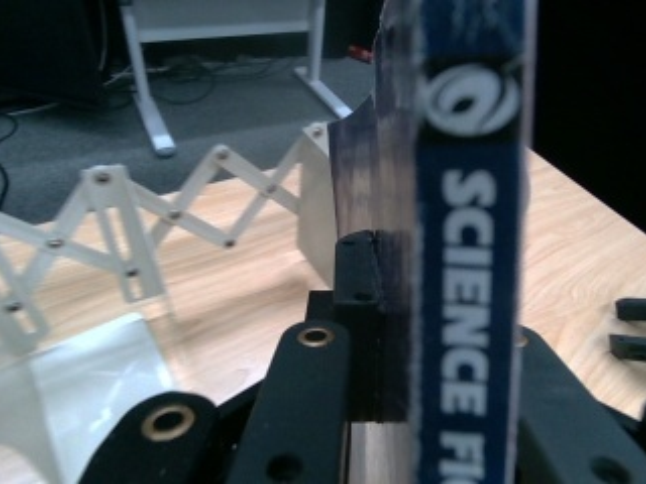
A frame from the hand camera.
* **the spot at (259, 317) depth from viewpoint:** 39.3 cm
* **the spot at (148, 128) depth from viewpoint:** 158.6 cm
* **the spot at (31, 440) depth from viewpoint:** 30.5 cm
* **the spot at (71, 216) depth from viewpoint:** 29.1 cm
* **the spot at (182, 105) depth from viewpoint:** 179.5 cm
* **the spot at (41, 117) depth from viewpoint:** 162.6 cm
